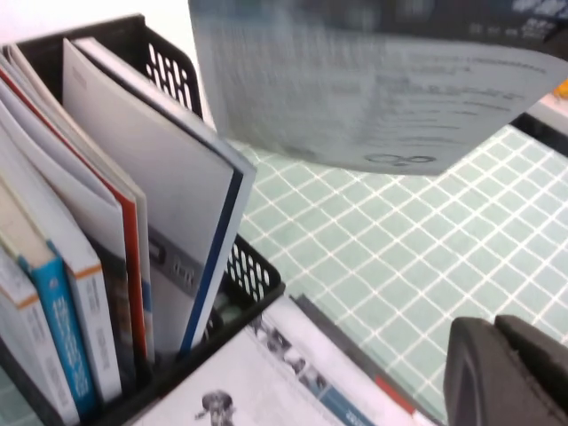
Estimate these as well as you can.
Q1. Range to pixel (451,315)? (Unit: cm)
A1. It's about 69.2 cm away.

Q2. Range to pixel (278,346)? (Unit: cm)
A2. It's about 51.6 cm away.

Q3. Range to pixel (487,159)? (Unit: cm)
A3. It's about 93.1 cm away.

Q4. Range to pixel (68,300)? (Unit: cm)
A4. It's about 36.0 cm away.

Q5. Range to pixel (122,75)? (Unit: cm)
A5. It's about 44.6 cm away.

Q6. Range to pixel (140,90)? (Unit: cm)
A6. It's about 43.5 cm away.

